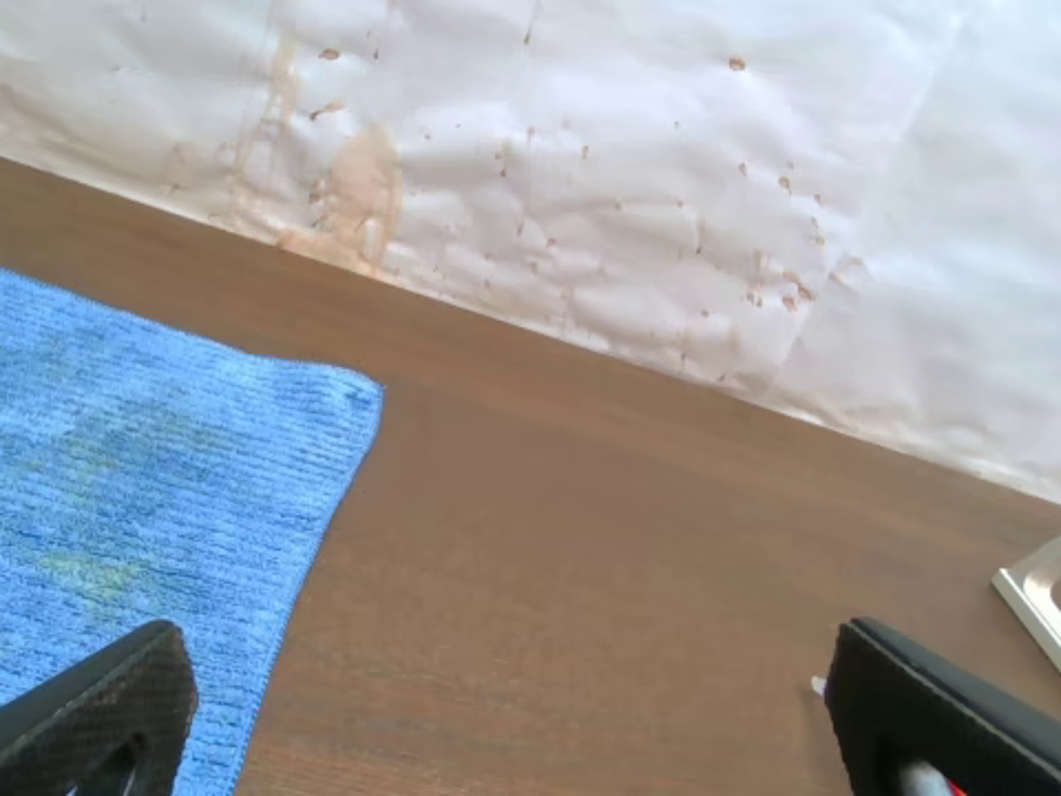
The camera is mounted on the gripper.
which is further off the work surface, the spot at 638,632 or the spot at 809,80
spot at 809,80
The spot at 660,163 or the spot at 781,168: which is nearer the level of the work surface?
spot at 660,163
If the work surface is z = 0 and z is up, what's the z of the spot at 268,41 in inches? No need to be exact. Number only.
6
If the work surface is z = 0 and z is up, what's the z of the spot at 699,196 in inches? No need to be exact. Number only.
6
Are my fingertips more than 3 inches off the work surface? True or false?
True.
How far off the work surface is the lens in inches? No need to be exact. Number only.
10
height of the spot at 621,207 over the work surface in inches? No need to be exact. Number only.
5
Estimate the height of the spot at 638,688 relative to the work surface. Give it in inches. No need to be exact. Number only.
0
